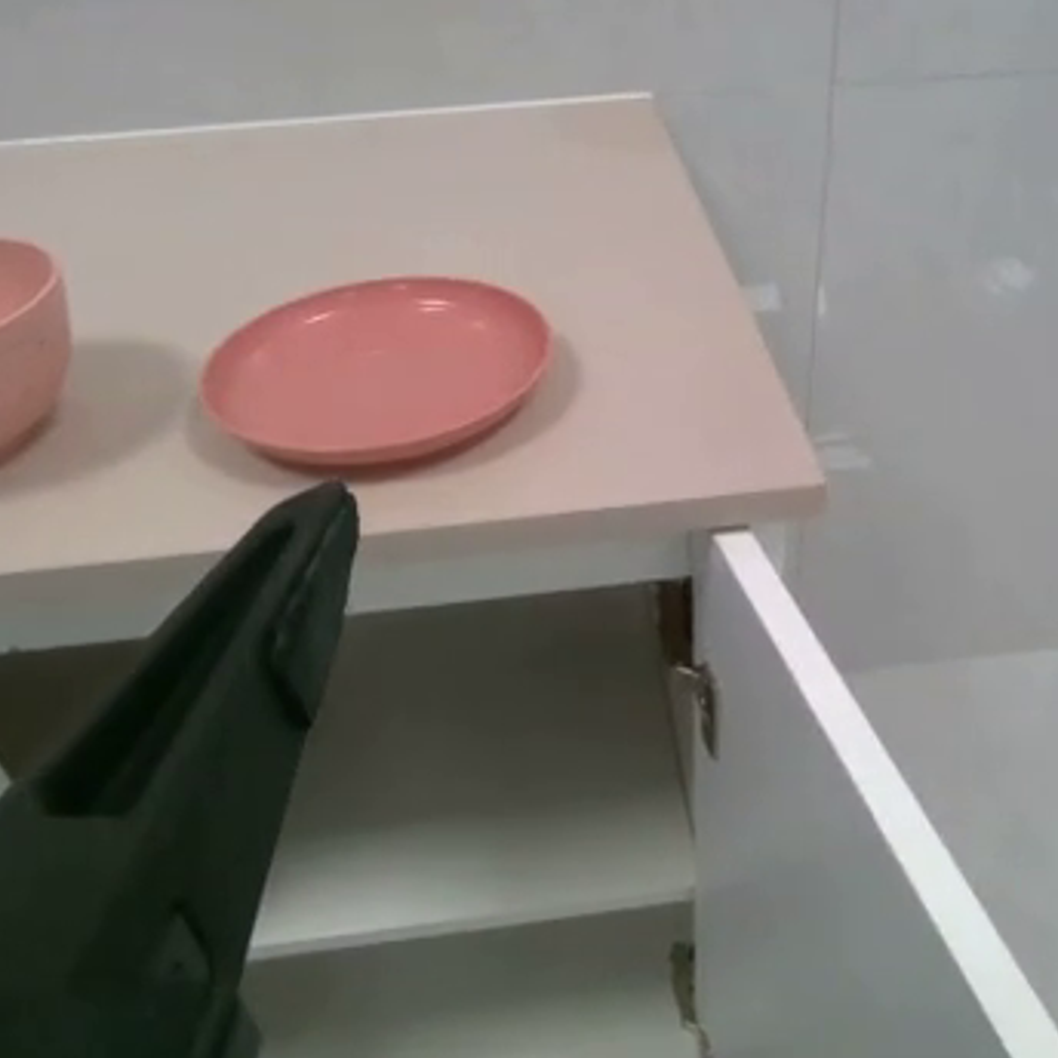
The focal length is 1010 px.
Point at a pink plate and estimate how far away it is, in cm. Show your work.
Pixel: (385, 367)
Opposite edges: (201, 397), (548, 348)
Apparent size = √((548 - 201)² + (397 - 348)²) = 350 px
True size ≈ 16.8 cm
Distance from the camera = focal length · true size / apparent size = 1010 · 16.8 / 350 = 48.5 cm
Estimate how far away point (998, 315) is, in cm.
110.6
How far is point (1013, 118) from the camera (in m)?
0.956
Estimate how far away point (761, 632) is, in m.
0.411
